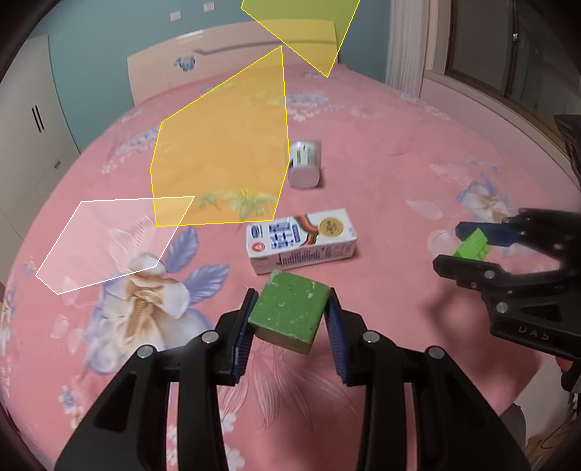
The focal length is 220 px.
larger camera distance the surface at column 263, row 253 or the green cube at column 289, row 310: surface at column 263, row 253
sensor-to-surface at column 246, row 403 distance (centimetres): 15.2
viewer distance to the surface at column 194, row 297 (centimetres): 22.9
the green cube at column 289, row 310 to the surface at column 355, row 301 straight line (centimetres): 15.0
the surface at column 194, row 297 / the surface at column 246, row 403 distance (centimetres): 13.0
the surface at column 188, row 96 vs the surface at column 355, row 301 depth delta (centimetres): 74.8
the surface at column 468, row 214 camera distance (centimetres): 29.1
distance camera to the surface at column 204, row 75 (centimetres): 130.9
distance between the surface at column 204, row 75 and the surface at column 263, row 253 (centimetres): 185.4
